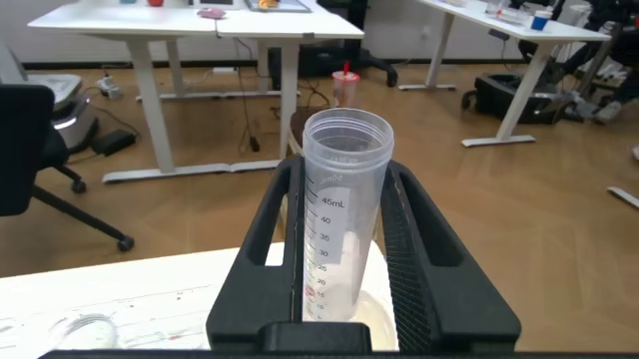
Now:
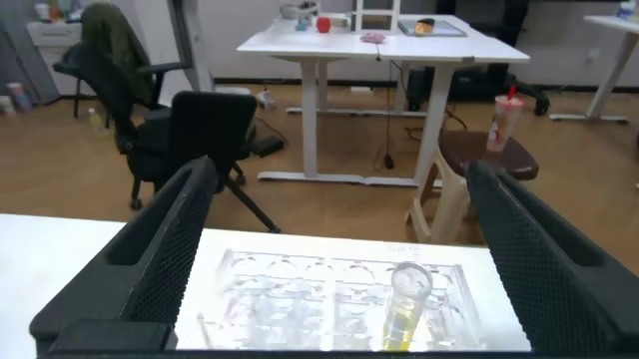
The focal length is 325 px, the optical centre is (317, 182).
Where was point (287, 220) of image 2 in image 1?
[141, 226]
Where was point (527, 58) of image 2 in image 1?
[362, 34]
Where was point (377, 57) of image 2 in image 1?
[216, 34]
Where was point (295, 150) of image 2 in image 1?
[146, 143]
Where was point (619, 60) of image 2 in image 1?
[442, 36]
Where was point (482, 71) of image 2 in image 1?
[340, 46]
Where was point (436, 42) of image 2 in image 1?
[281, 18]
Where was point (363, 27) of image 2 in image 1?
[202, 1]
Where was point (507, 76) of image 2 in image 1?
[361, 51]
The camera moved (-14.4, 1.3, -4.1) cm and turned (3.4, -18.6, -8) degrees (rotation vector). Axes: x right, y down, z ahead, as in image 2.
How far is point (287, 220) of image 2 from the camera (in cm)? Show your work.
In image 1: (141, 226)
Lens distortion: small
Corrected for the turn = (141, 226) rotated by (-3.4, 18.6, 8) degrees = (255, 224)
Parallax in x = 255 - 287 = -32 px
Pixels from centre = 255 - 317 = -62 px
Depth = (focal length * move right - pixels from centre * move ahead) / parallax = (325 * (-14.4) - (-62) * (-4.1)) / (-32) = (-4680 - 254.2) / (-32) = -4934.2 / (-32) = 154.2 cm
